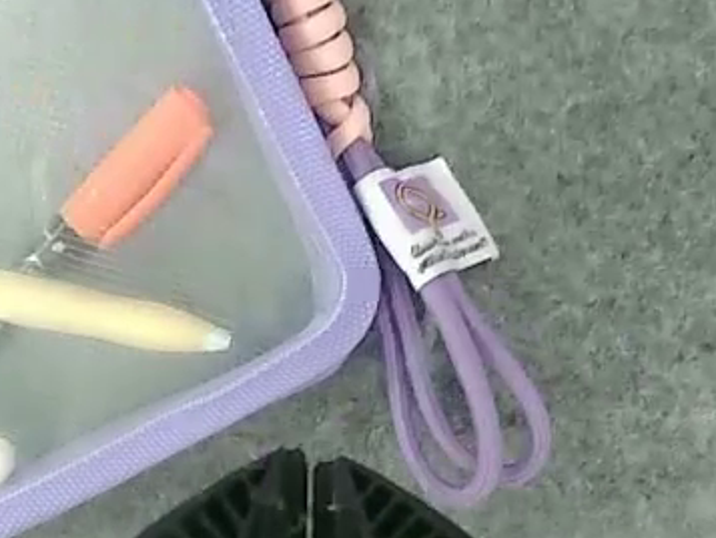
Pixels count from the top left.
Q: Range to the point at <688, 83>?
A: Around 22.9 cm.
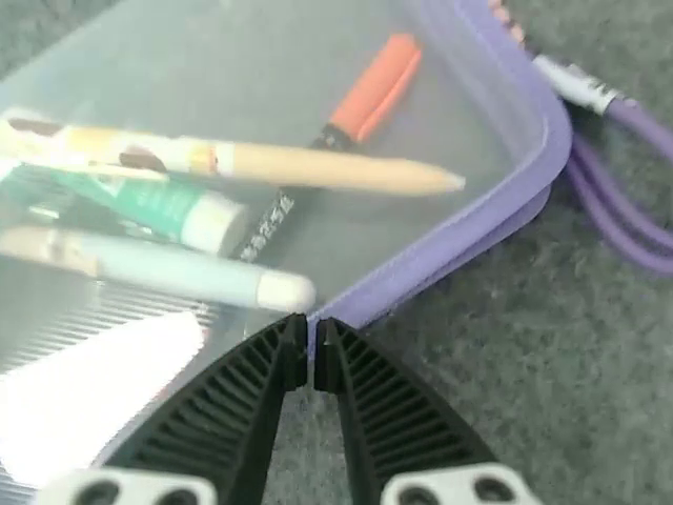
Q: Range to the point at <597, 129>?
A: Around 16.3 cm.
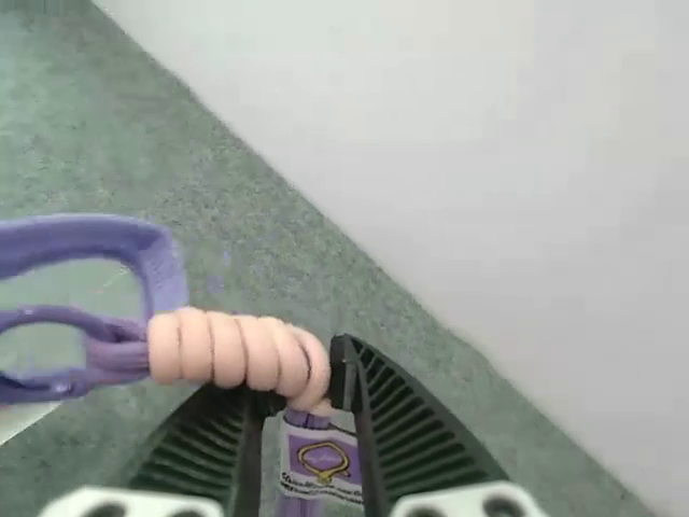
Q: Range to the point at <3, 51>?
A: Around 37.8 cm.
